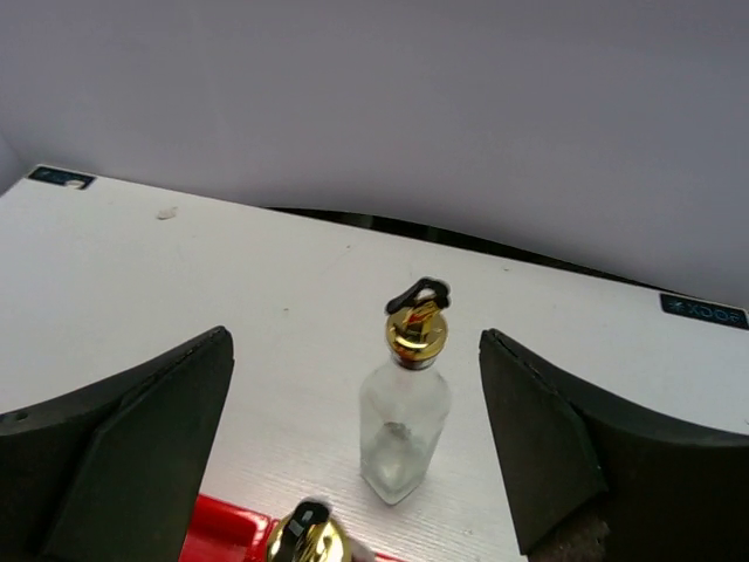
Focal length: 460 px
Sideways move to line up with the red tray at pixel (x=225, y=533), please. No need to be exact.
Left by 12 cm.

What's the depth of the red tray in this frame? No need to be exact.
About 39 cm.

